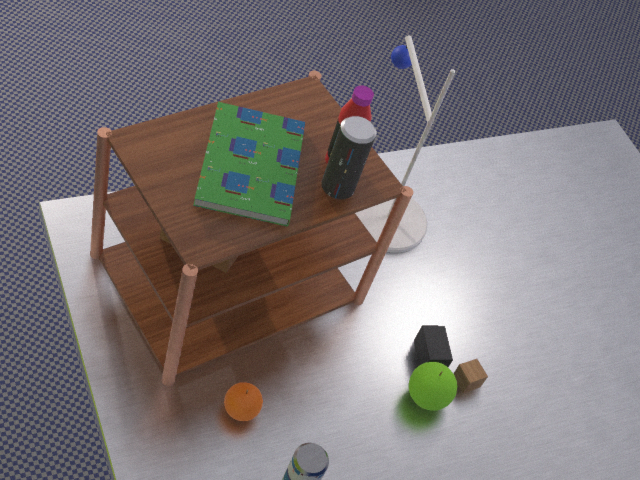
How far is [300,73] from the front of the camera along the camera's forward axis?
3026mm

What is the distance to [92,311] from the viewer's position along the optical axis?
1603 mm

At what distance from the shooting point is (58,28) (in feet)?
9.540

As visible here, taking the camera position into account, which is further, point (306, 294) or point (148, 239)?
point (306, 294)

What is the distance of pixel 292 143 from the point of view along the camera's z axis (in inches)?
58.57

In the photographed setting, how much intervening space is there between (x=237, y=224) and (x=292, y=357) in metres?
0.342

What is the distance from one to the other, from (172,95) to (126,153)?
145.9cm

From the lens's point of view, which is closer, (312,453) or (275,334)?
(312,453)

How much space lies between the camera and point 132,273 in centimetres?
165.6

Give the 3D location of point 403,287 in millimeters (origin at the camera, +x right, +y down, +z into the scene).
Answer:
(155, 88, 1781)

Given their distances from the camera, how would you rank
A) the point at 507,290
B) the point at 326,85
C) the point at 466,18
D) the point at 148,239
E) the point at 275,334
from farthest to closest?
the point at 466,18, the point at 326,85, the point at 507,290, the point at 275,334, the point at 148,239

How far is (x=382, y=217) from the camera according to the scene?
185.7cm

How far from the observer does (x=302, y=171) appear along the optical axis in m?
1.479

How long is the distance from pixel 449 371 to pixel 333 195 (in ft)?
1.252

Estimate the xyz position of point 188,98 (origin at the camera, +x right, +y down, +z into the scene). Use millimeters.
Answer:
(-392, -421, 2849)

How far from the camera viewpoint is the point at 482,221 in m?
1.930

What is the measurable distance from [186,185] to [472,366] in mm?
604
